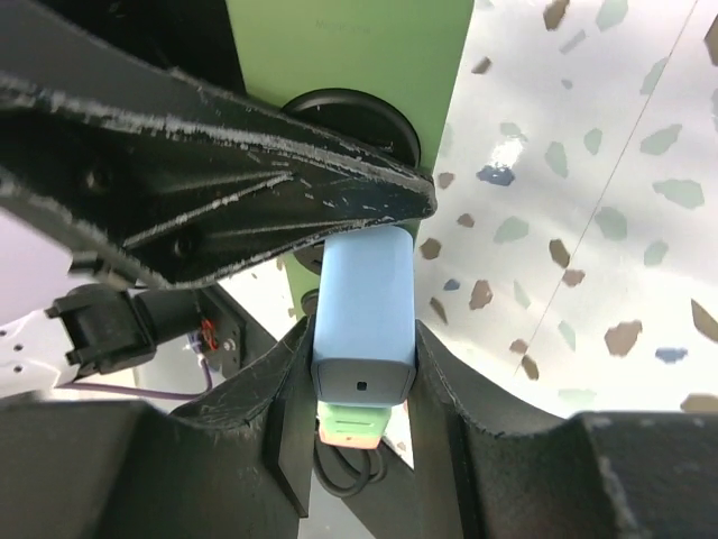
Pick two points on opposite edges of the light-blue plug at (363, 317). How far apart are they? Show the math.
Physical size ≈ 2.6 cm
Edge pixels: (316, 317), (414, 317)
Apparent size = 414 - 316 = 98 px
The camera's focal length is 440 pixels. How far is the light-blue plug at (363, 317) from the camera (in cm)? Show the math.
Depth = focal length * physical size / apparent size = 440 * 2.6 / 98 = 11.7 cm
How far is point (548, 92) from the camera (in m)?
0.185
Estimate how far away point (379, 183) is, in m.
0.103
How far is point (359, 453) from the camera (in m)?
0.367
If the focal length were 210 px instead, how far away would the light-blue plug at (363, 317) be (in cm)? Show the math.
Depth = focal length * physical size / apparent size = 210 * 2.6 / 98 = 5.6 cm
